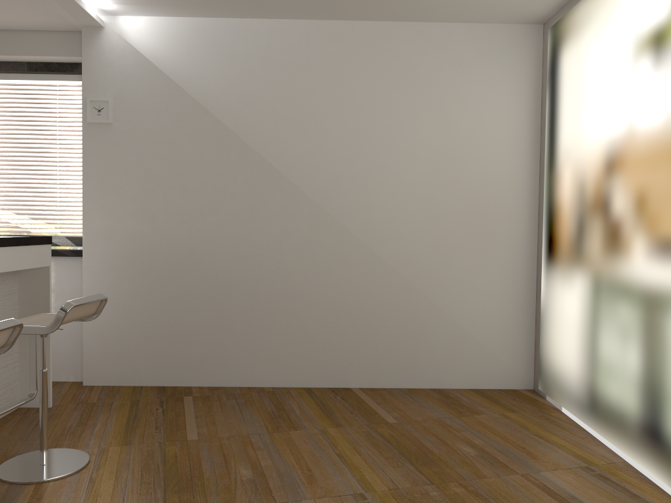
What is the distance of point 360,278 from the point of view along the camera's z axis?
14.4ft

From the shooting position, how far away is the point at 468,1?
12.9ft

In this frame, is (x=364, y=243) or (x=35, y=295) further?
(x=364, y=243)

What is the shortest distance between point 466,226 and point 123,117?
2.69m

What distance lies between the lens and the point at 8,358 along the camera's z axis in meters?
3.70

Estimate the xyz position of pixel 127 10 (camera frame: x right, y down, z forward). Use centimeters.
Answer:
(-149, -173, 416)

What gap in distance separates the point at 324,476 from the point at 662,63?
8.38 ft

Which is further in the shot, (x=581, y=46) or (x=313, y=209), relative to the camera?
(x=313, y=209)

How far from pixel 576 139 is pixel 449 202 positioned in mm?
1022

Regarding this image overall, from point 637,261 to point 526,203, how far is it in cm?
150

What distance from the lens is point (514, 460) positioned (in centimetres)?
307

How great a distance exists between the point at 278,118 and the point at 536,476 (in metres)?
2.92

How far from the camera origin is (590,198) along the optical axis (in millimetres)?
3491

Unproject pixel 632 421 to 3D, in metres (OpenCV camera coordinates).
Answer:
(1.52, 0.87, 2.98)

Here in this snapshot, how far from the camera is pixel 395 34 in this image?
432cm

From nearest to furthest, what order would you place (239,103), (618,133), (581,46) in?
1. (618,133)
2. (581,46)
3. (239,103)

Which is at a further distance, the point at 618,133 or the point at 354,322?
the point at 354,322

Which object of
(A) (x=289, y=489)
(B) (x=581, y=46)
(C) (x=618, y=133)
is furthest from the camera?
(B) (x=581, y=46)

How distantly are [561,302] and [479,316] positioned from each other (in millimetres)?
683

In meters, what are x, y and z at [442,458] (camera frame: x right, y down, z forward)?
(0.57, 1.10, 3.07)

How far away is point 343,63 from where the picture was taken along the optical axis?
4.32 m

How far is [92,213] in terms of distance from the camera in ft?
14.2

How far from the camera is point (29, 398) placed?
120 inches
